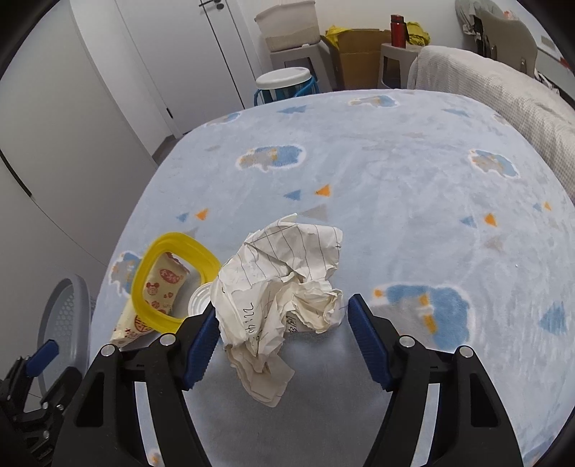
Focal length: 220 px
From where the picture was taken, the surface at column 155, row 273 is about 14.8 centimetres away.
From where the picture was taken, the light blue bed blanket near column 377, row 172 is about 20.5 centimetres away.
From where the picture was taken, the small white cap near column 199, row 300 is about 16.0 centimetres away.
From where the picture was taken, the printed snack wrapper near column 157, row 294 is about 15.1 centimetres away.
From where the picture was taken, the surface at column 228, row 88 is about 135.1 centimetres away.
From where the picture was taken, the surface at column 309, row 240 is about 10.5 centimetres away.
